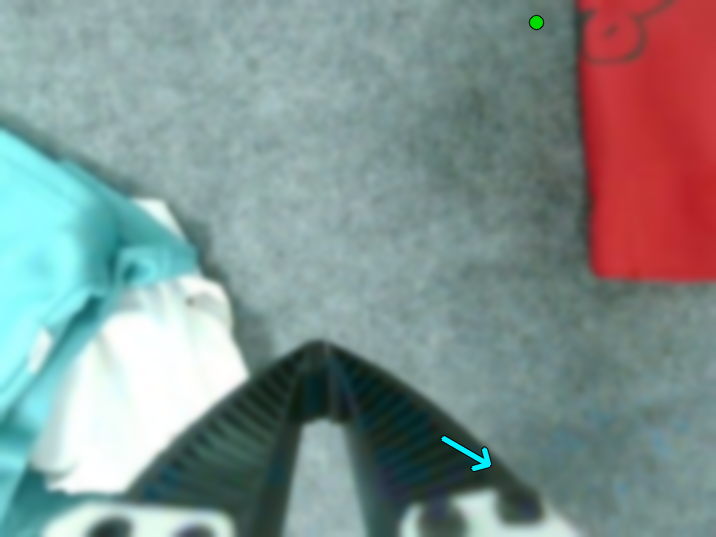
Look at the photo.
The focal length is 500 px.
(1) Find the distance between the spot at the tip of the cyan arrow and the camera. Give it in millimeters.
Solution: 84
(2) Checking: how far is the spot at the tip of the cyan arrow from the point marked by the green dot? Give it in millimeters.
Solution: 216
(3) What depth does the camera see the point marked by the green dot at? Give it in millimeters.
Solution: 232
